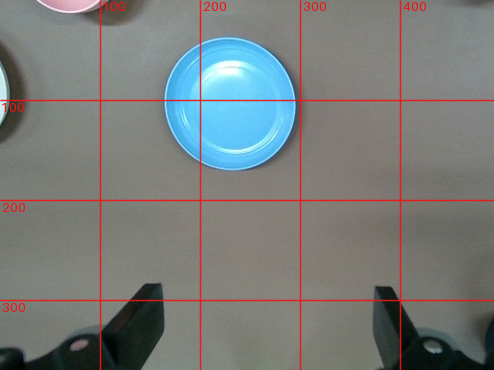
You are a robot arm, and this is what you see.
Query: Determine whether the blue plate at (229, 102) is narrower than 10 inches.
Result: yes
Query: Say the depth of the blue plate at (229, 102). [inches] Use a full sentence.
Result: The distance between the camera and the blue plate at (229, 102) comes out to 21.9 inches.
